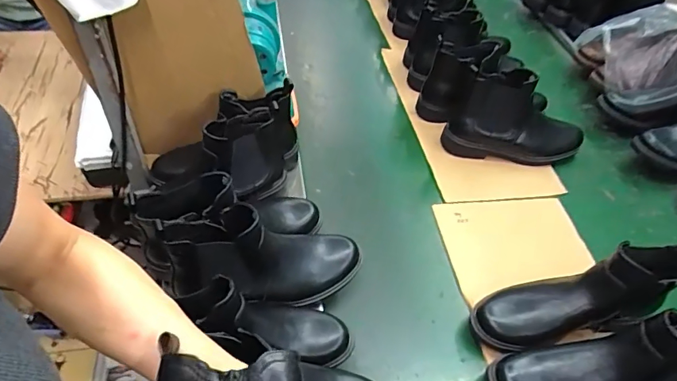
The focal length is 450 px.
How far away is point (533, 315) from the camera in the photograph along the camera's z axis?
648 millimetres

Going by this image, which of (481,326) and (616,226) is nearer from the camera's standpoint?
(481,326)

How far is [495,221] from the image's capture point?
2.746 ft

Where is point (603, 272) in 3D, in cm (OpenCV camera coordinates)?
(33.9, 10.6, 59.4)

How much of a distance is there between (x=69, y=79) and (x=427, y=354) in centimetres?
108.8

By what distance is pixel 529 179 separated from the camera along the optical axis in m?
0.916

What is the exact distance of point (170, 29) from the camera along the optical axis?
25.92 inches

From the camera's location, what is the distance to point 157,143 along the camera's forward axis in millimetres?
780

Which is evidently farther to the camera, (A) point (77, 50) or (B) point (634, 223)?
(B) point (634, 223)

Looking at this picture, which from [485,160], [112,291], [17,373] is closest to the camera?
[17,373]

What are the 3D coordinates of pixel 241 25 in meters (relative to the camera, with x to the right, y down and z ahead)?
(-0.144, -0.241, 0.662)

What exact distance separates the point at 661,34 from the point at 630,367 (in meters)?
0.804

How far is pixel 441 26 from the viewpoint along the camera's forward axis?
1.005m

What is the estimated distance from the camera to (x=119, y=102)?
0.638 meters

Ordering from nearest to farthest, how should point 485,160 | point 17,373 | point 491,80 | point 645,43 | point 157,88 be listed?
1. point 17,373
2. point 157,88
3. point 491,80
4. point 485,160
5. point 645,43

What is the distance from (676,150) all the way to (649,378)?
581 millimetres

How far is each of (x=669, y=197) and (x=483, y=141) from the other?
0.363 m

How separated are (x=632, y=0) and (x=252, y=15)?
0.925 meters

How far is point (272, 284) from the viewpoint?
1.967ft

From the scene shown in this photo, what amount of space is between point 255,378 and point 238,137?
406 mm

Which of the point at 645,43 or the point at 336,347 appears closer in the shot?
the point at 336,347

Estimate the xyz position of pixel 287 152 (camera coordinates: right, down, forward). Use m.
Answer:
(-0.091, -0.065, 0.781)

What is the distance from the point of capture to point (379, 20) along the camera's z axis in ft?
4.286
